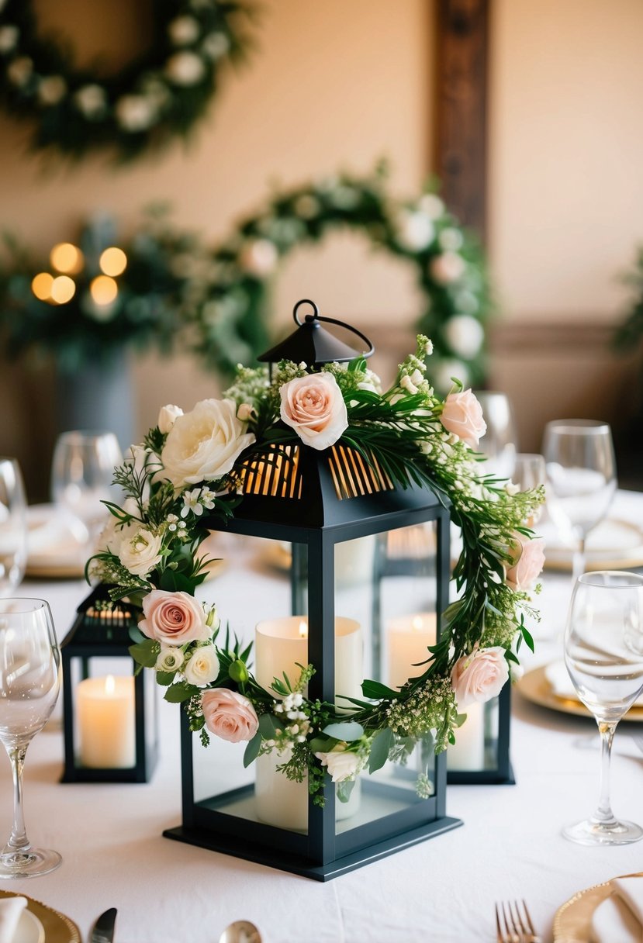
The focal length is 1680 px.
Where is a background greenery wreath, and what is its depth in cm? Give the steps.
Pixel: (386, 233)
Opposite edges: (211, 267), (485, 273)
Apparent size = √((485 - 211)² + (273 - 267)²) = 274 px
True size ≈ 52.5 cm
Distance = focal length · true size / apparent size = 1680 · 52.5 / 274 = 321.9 cm
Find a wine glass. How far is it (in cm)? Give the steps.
Pixel: (579, 479)
Opposite edges: (575, 579), (579, 419)
Apparent size = √((579 - 575)² + (579 - 419)²) = 160 px
True size ≈ 15.0 cm
Distance = focal length · true size / apparent size = 1680 · 15.0 / 160 = 157.5 cm
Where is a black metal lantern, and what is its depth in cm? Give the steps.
Pixel: (324, 637)
Opposite edges: (301, 873), (315, 308)
Apparent size = √((315 - 301)² + (873 - 308)²) = 565 px
True size ≈ 39.0 cm
Distance = focal length · true size / apparent size = 1680 · 39.0 / 565 = 116.0 cm
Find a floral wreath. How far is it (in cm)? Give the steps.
Pixel: (212, 489)
Opposite edges: (118, 481), (529, 644)
Apparent size = √((529 - 118)² + (644 - 481)²) = 442 px
True size ≈ 30.1 cm
Distance = focal length · true size / apparent size = 1680 · 30.1 / 442 = 114.4 cm
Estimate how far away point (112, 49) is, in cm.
358.4
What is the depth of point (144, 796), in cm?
124.1
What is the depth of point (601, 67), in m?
3.60
